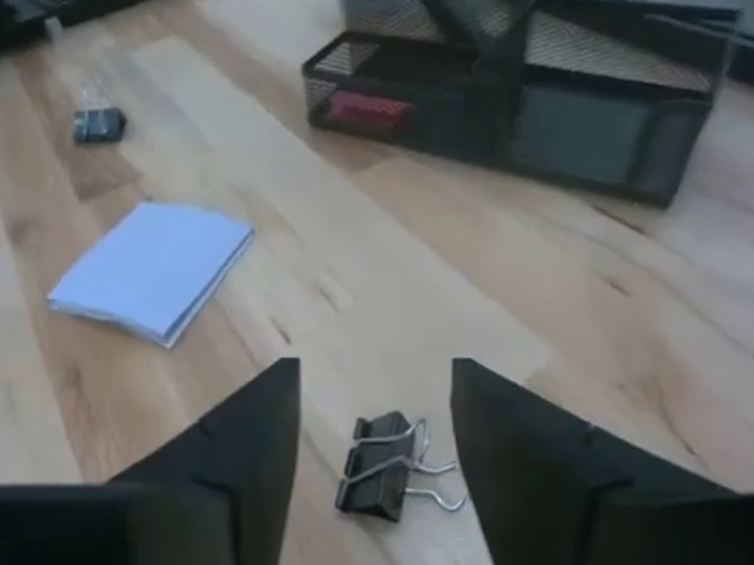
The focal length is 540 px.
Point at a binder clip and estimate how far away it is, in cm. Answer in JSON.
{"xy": [383, 461], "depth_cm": 17.6}
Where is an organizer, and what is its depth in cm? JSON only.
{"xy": [552, 88], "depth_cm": 32.5}
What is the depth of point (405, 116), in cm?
29.9
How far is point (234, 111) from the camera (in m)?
0.36
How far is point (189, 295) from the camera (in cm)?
24.9
